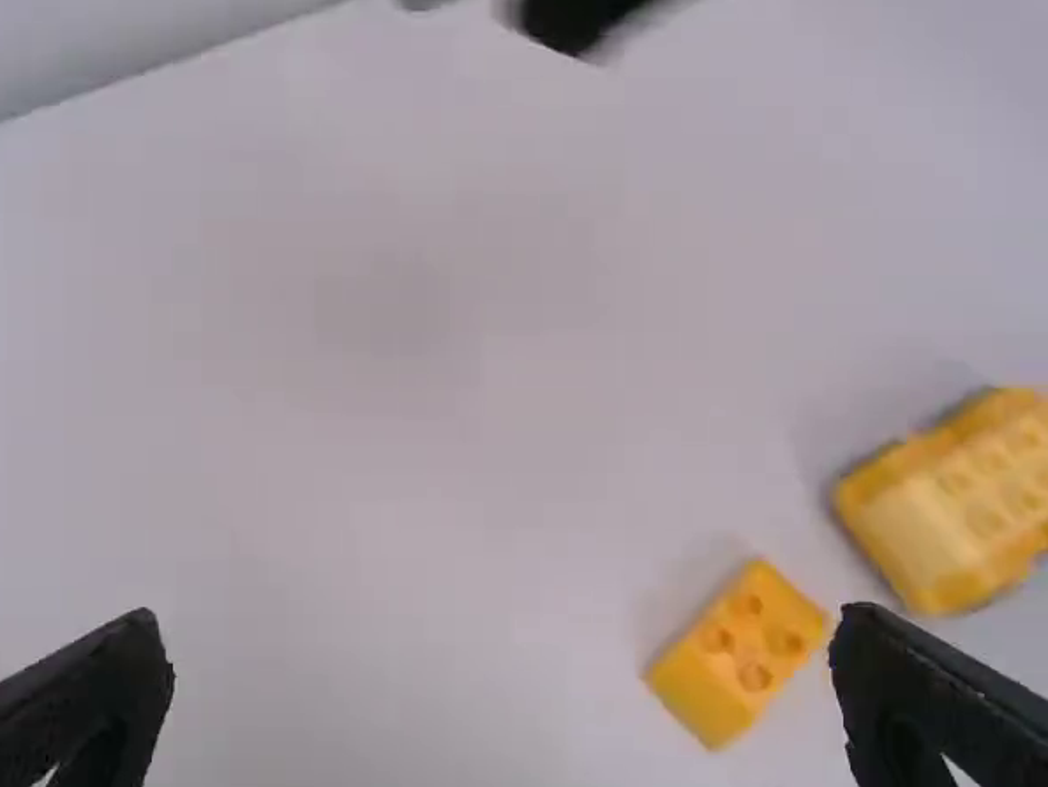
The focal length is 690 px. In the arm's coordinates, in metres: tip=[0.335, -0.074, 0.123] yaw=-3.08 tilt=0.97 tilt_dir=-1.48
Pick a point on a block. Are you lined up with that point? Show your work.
Block: at (720, 674)
Where the gripper would land if it went straight down: (518, 727)
Offset right in the picture ~ 0.066 m
Offset up in the picture ~ 0.014 m
Picture right, in the arm's axes = (cos(yaw), sin(yaw)) = (cos(-3.08), sin(-3.08)) = (-0.998, -0.062)
Picture up, in the arm's axes = (-sin(yaw), cos(yaw)) = (0.062, -0.998)
Move = offset right * picture right + offset up * picture up = 0.066 * (-0.998, -0.062) + 0.014 * (0.062, -0.998) = (-0.065, -0.018) m
Target = tip + move = (0.335, -0.074) + (-0.065, -0.018) = (0.270, -0.092) m
Length of the move = sqrt((-0.065)**2 + (-0.018)**2) = 0.067 m
Lined up (within 0.02 m)? 0.067 >= 0.02, so no
